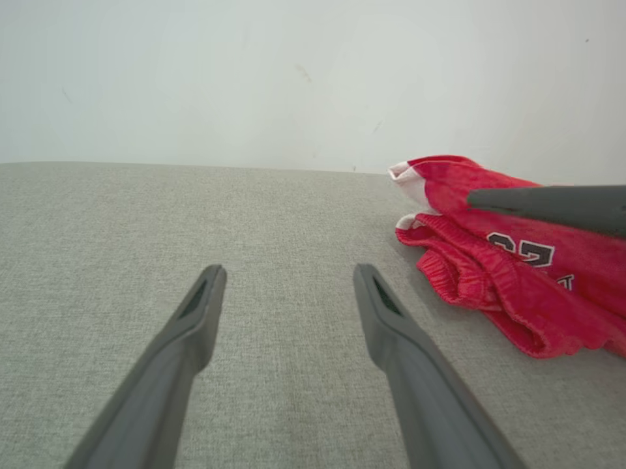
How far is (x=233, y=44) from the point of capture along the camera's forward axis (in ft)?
1.672

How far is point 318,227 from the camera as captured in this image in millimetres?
273

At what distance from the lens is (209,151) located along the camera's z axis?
607 mm

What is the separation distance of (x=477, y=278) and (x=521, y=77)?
2.052 feet

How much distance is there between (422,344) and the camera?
0.074m

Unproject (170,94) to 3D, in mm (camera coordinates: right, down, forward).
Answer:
(-253, -249, 534)

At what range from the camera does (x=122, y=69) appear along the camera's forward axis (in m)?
0.498

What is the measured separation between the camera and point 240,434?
0.464 ft

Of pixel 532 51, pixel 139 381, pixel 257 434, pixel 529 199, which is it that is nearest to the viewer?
pixel 139 381

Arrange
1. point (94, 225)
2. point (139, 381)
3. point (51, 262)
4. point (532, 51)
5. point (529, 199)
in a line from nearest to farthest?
point (139, 381) < point (529, 199) < point (51, 262) < point (94, 225) < point (532, 51)

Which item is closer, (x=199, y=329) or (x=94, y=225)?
(x=199, y=329)

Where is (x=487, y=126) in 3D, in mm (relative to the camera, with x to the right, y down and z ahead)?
(355, -222, 683)

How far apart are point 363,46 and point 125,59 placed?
0.405 m

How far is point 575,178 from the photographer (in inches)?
31.45

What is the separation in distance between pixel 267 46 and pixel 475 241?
479 millimetres

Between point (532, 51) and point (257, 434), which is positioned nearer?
point (257, 434)

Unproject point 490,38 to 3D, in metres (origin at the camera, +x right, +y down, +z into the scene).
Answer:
(0.316, -0.351, 0.581)

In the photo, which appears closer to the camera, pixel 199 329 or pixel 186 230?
pixel 199 329

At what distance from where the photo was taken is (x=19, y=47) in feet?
1.472

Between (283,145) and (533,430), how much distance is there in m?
0.561

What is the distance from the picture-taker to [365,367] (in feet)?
0.580

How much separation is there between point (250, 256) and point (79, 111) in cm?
53.2

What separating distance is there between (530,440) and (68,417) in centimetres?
22.0
